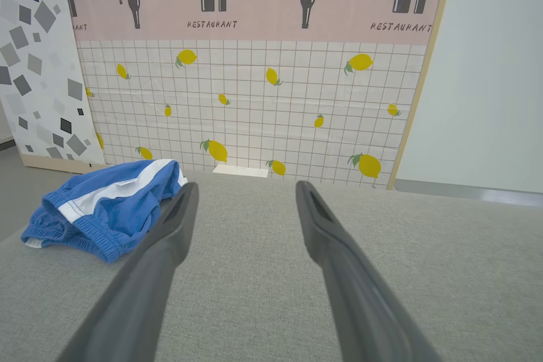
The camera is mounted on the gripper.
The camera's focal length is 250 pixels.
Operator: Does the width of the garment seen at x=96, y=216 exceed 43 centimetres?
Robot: No
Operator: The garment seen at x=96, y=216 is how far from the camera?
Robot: 28.0 centimetres
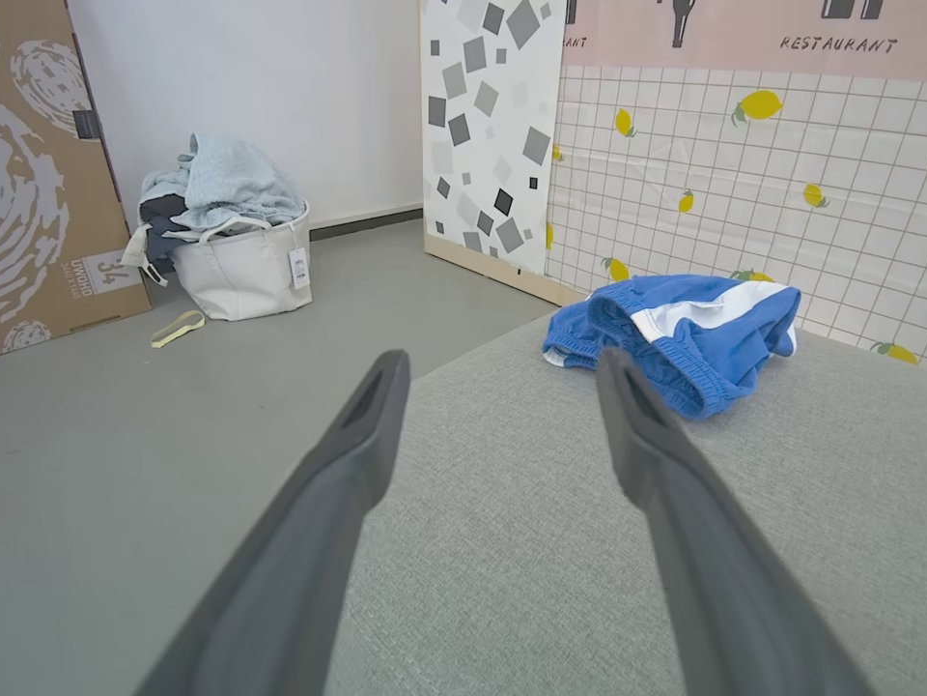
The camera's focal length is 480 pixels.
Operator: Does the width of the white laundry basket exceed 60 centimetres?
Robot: No
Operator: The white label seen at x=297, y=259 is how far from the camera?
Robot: 133.2 centimetres
